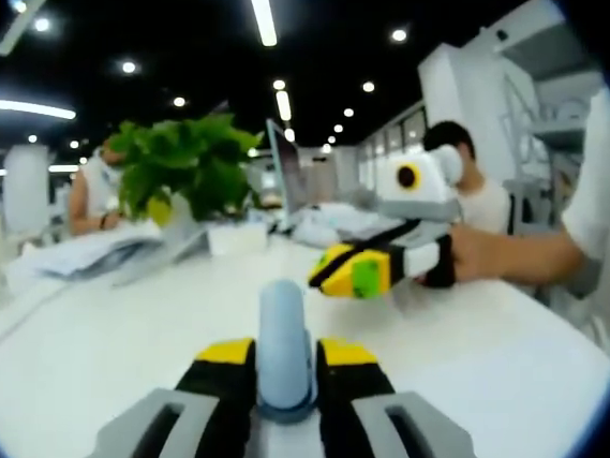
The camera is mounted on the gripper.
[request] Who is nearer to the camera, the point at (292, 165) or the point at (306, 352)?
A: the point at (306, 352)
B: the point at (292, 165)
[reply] A: the point at (306, 352)
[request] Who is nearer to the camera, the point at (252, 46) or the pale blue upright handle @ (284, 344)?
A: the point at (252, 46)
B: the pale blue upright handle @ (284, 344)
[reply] B: the pale blue upright handle @ (284, 344)
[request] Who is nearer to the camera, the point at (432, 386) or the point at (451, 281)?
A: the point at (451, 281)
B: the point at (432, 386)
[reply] B: the point at (432, 386)
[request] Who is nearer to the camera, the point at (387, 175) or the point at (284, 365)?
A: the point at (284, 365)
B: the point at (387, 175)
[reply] A: the point at (284, 365)
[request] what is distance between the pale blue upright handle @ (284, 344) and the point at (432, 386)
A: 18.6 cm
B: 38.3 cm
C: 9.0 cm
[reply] C: 9.0 cm
